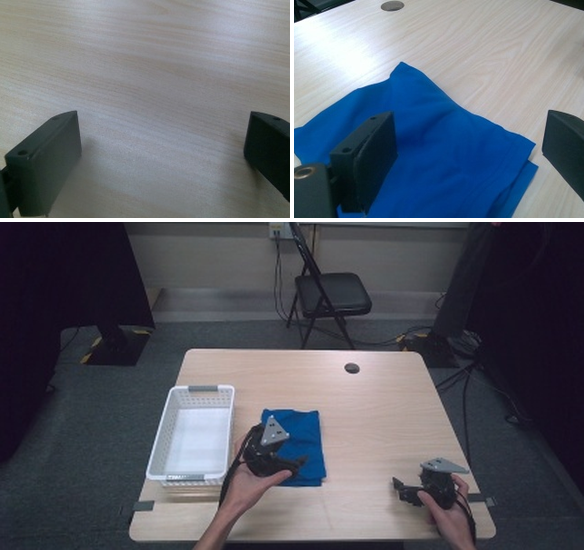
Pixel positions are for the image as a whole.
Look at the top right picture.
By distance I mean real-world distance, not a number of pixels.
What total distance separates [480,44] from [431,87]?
0.472ft

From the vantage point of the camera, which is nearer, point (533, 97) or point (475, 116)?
point (475, 116)

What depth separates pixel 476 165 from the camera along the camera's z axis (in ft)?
0.631

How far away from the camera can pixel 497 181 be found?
18.0cm

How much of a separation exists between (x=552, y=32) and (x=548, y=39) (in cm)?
2.9

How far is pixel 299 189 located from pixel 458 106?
19.4cm

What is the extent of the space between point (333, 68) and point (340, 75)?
0.91 inches

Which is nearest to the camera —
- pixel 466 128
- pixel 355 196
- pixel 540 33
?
pixel 355 196

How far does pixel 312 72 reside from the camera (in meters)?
0.300

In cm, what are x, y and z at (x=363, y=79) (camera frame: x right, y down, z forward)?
(-10.7, -4.2, 28.6)

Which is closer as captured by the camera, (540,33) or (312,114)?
(312,114)

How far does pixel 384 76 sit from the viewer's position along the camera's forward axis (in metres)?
0.288

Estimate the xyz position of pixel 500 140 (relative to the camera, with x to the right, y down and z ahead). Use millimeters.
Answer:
(64, 32, 200)

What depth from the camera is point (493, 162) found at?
191mm

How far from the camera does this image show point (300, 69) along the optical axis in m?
0.305

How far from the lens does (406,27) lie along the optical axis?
1.211 ft

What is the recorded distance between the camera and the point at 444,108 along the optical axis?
0.226 meters

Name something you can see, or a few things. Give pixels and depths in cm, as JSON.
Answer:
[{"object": "cloth", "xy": [440, 150], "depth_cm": 20.1}]
